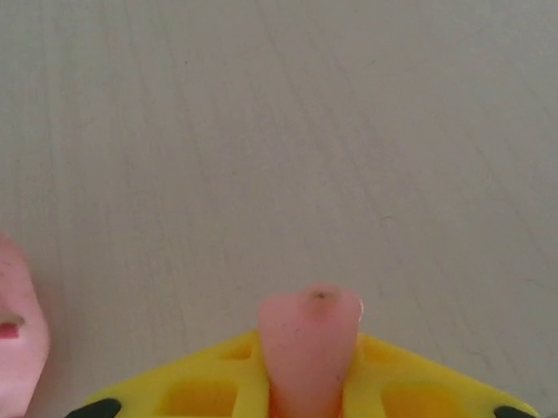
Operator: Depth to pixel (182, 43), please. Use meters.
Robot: Measured from the camera, pixel (182, 43) is 0.166 meters away.
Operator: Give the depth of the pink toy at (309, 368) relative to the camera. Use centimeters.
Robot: Looking through the camera, the pink toy at (309, 368) is about 7.3 centimeters away.
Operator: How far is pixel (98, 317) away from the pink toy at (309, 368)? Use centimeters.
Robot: The direct distance between pixel (98, 317) and the pink toy at (309, 368) works out to 6.3 centimeters.
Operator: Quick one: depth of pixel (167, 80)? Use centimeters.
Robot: From where the picture was taken, pixel (167, 80) is about 15.6 centimeters away.
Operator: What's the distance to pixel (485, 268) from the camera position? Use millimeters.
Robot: The range from the camera to pixel (485, 268) is 126 millimeters.
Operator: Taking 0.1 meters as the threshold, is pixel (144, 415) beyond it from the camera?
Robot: nope
